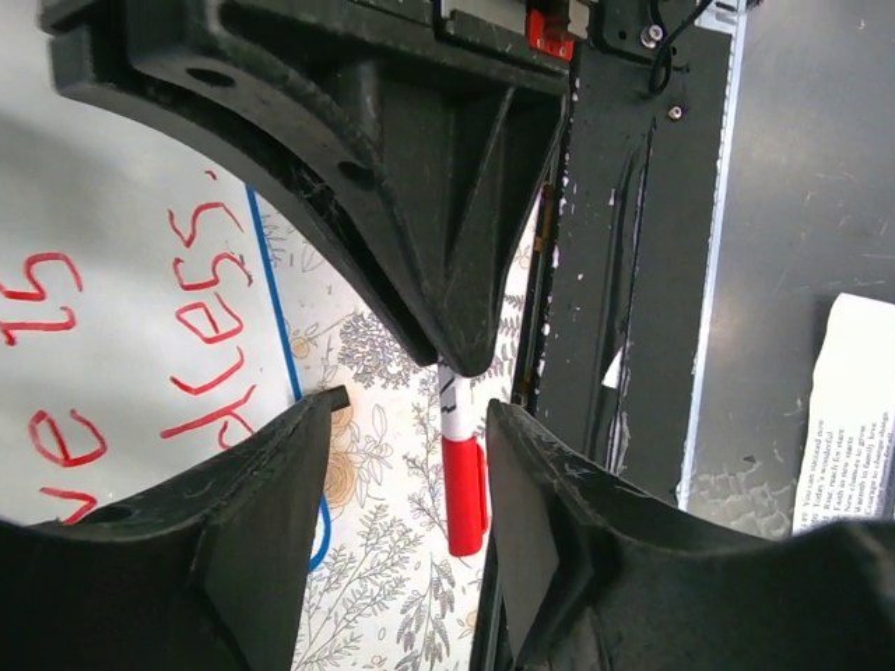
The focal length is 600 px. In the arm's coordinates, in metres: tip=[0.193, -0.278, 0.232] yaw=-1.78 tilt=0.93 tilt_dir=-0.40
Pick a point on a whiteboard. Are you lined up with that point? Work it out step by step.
Whiteboard: pixel (48, 336)
Spot straight below the gripper: (316, 384)
Error right in the picture: about -0.108 m
Error up in the picture: about 0.022 m
Picture right, in the arm's axes = (cos(yaw), sin(yaw)) = (cos(-1.78), sin(-1.78)) = (-0.208, -0.978)
Picture up, in the arm's axes = (-sin(yaw), cos(yaw)) = (0.978, -0.208)
Move = error right * picture right + error up * picture up = -0.108 * (-0.208, -0.978) + 0.022 * (0.978, -0.208) = (0.044, 0.101) m
New position = tip + move = (0.193, -0.278) + (0.044, 0.101) = (0.237, -0.177) m
Distance to move = sqrt(0.044^2 + 0.101^2) = 0.110 m
Lined up (within 0.02 m)? 0.110 >= 0.02, so no
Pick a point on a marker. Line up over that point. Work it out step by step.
Marker: pixel (463, 460)
Spot straight below the gripper: (316, 384)
Error right in the picture: about 0.026 m
Error up in the picture: about -0.017 m
Picture right, in the arm's axes = (cos(yaw), sin(yaw)) = (cos(-1.78), sin(-1.78)) = (-0.208, -0.978)
Picture up, in the arm's axes = (-sin(yaw), cos(yaw)) = (0.978, -0.208)
Move = error right * picture right + error up * picture up = 0.026 * (-0.208, -0.978) + (-0.017) * (0.978, -0.208) = (-0.022, -0.022) m
New position = tip + move = (0.193, -0.278) + (-0.022, -0.022) = (0.171, -0.300) m
Distance to move = sqrt((-0.022)^2 + (-0.022)^2) = 0.031 m
Lined up before the move (within 0.02 m)? 0.031 >= 0.02, so no
